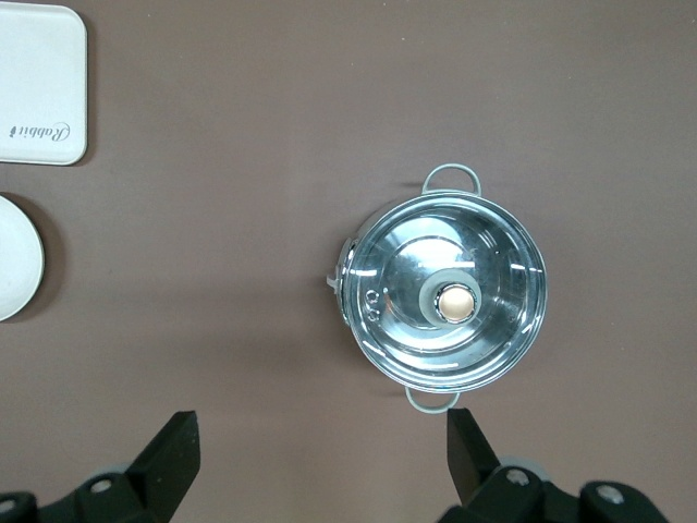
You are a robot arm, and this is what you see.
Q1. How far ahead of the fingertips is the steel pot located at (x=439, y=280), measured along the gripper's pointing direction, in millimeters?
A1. 309 millimeters from the fingertips.

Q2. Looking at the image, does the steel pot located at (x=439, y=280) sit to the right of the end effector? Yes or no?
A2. yes

